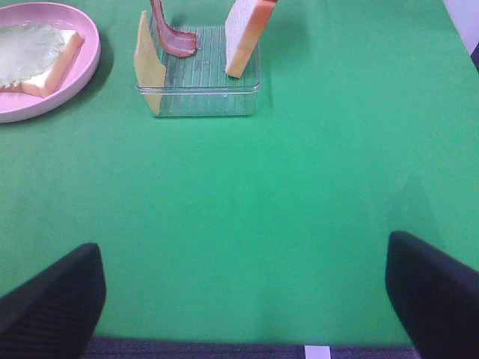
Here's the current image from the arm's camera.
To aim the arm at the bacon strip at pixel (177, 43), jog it 0.075 meters left and 0.046 meters up.
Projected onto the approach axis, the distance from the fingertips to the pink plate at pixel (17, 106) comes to 0.338 meters.
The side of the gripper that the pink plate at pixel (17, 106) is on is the left.
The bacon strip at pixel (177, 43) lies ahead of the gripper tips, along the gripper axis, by 0.428 meters.
